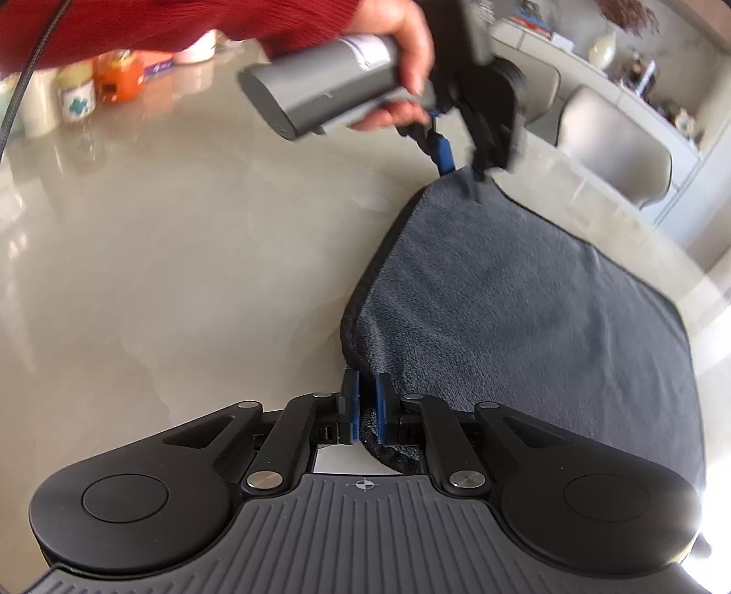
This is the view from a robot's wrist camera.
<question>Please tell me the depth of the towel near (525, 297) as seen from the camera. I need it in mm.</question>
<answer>The photo places the towel near (525, 297) at a depth of 239 millimetres.</answer>
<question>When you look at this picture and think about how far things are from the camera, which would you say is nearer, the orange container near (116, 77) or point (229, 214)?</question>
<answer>Of the orange container near (116, 77) and point (229, 214), the shallower in depth is point (229, 214).</answer>
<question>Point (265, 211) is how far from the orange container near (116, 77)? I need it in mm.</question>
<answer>The distance of the orange container near (116, 77) from point (265, 211) is about 328 millimetres.</answer>
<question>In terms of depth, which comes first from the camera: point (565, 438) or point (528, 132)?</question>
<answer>Of point (565, 438) and point (528, 132), the camera is closer to point (565, 438).</answer>
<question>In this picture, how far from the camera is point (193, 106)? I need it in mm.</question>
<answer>Seen from the camera, point (193, 106) lies at a depth of 319 millimetres.</answer>
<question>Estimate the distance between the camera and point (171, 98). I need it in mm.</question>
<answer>By my estimate, point (171, 98) is 327 millimetres from the camera.</answer>
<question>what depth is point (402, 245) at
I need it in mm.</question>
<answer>From where the picture was taken, point (402, 245) is about 236 millimetres away.</answer>
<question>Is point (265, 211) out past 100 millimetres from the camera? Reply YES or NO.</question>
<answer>YES.</answer>
